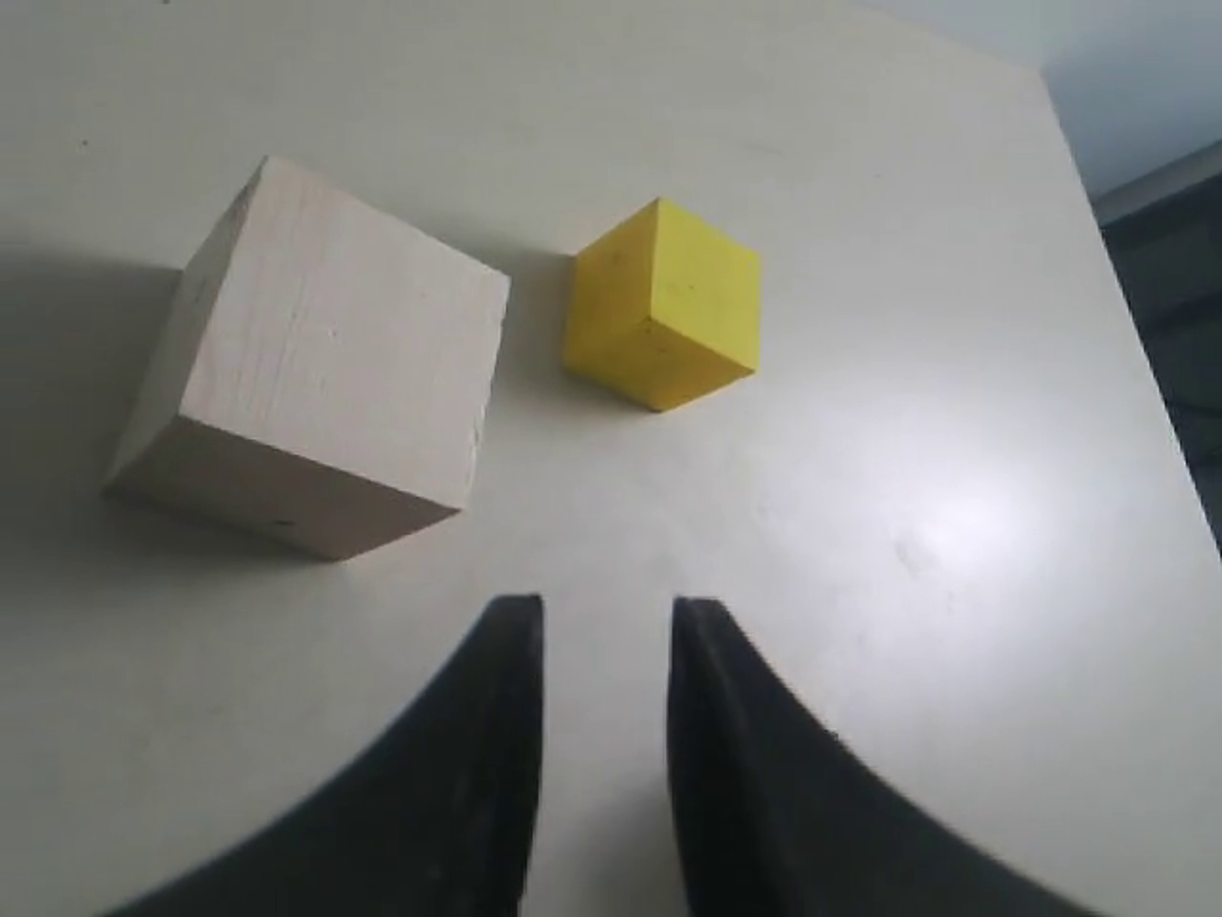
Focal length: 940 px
Out of the smallest bare wood cube at (308, 415) and the yellow cube at (663, 310), the one further from the camera is the yellow cube.
The yellow cube at (663, 310) is roughly 81 mm across.
